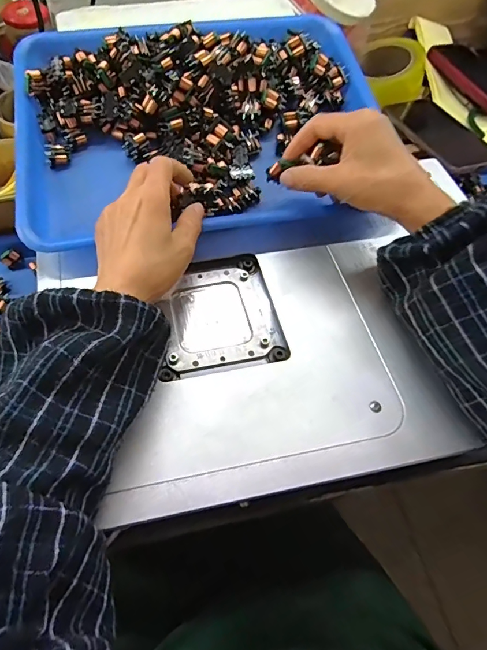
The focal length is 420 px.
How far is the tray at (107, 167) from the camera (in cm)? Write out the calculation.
Edges: (14, 128), (377, 105)
Real span ≈ 33.3 cm
Span in the image = √((377 − 14)² + (128 − 105)²) = 364 px
Distance from the camera = focal length × real span ÷ span in the image = 420 × 33.3 ÷ 364 = 38.4 cm
